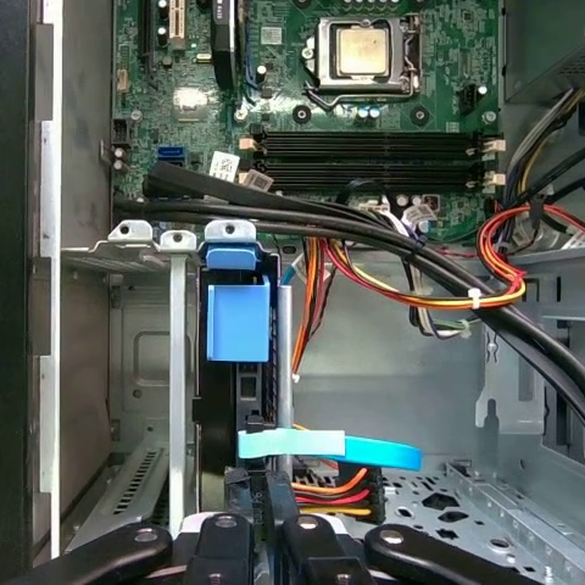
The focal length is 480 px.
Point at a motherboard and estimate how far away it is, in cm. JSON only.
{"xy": [362, 102], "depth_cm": 30.5}
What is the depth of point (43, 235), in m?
0.15
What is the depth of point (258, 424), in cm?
16.4
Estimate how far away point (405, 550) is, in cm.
9.9
